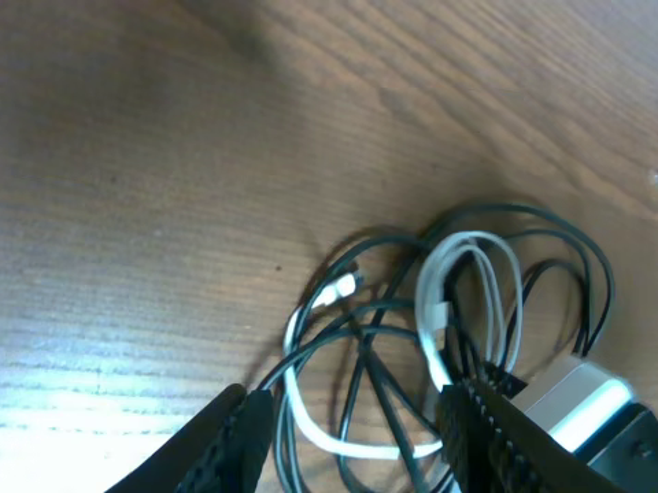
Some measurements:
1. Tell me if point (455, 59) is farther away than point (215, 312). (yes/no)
Yes.
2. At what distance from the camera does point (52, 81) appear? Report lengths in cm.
Approx. 16.3 cm.
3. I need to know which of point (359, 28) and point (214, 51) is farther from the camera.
Point (359, 28).
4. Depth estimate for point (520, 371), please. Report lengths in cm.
Approx. 31.4 cm.
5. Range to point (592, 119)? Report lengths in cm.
Approx. 33.5 cm.
